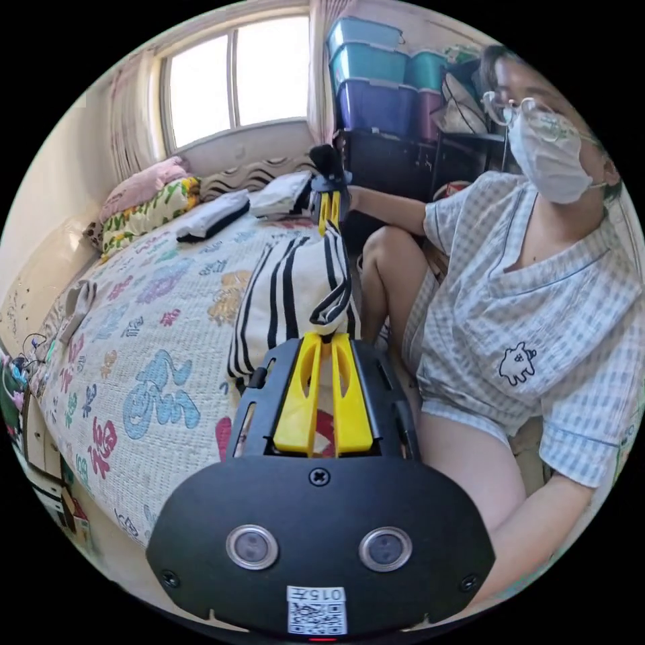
extra depth of the spot at pixel column 192, row 270 over the spot at pixel column 474, row 406 = 0.138 m
depth of the spot at pixel column 310, row 340 = 0.113 m
additional distance the spot at pixel column 275, row 211 beyond the spot at pixel column 281, row 395 = 0.522 m
